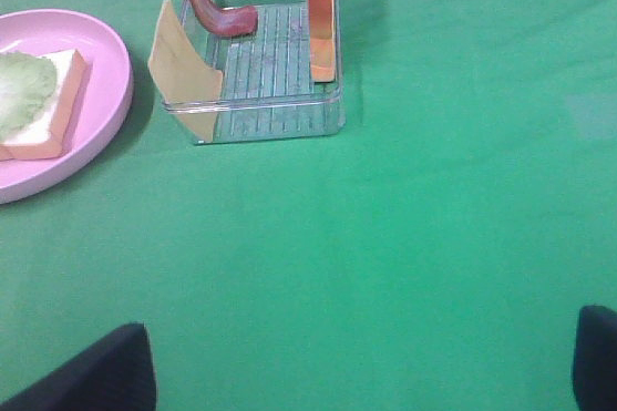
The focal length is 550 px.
left or right from the fingertips to the slice located at [40, 140] = left
forward distance from fingertips along the approach axis to the slice located at [40, 140] = 31.4 cm
